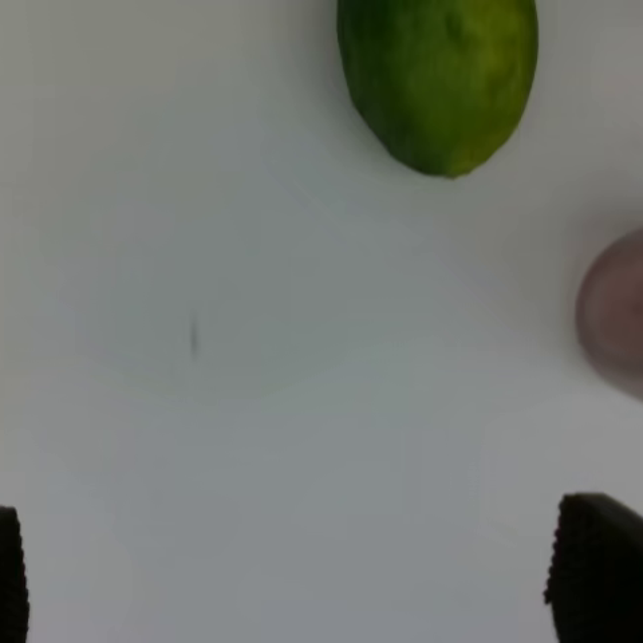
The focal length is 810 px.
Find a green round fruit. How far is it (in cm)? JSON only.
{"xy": [438, 74], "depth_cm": 23.9}
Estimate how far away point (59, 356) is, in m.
0.29
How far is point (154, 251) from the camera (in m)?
0.29
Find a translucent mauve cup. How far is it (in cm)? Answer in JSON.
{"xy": [636, 315], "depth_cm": 26.6}
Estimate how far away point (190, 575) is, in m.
0.30
